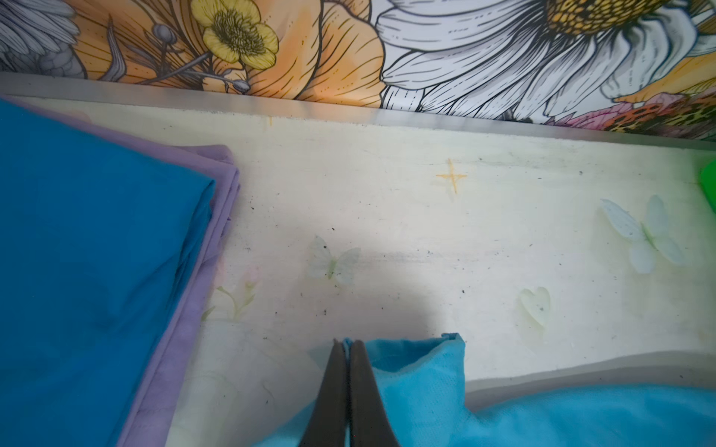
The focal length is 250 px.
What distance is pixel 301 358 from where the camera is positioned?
0.593 ft

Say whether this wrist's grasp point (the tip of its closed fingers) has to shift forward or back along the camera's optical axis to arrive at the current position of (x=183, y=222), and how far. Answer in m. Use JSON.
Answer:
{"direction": "forward", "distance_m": 0.047}

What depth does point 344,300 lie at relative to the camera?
19.8cm

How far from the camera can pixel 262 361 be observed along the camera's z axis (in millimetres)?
175

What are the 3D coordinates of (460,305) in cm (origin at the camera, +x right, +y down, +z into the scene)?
(9.7, 7.3, 21.8)

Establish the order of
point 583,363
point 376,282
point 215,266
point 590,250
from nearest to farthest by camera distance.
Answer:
1. point 215,266
2. point 376,282
3. point 583,363
4. point 590,250

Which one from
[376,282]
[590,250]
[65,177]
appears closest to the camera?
[65,177]

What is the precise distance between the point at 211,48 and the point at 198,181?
0.129 m

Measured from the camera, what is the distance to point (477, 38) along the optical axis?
0.214 m

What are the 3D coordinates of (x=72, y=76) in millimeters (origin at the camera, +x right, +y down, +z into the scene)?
(-244, -115, 221)

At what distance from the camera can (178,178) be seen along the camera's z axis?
148mm

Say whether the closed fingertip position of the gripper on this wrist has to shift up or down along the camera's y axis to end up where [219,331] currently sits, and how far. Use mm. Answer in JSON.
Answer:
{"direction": "down", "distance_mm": 25}

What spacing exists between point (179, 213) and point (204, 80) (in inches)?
6.10

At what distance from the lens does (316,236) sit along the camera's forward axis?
20.8cm

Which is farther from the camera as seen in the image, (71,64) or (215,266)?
(71,64)

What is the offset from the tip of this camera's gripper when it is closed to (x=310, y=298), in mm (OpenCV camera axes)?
(-29, 9, 99)

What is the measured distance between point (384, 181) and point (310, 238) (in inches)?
3.36

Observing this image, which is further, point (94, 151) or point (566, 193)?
point (566, 193)

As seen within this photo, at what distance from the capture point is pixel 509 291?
23.2 centimetres

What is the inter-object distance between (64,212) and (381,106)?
0.264m

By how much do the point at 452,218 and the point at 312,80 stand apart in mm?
184

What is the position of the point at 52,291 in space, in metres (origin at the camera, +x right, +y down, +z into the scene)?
(-0.148, 0.036, 0.125)

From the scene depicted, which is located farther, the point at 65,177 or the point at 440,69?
the point at 440,69

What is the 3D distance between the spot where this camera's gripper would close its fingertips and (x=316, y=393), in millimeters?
109

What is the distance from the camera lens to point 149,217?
139mm

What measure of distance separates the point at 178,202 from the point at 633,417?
378 mm

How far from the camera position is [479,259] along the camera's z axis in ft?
0.769
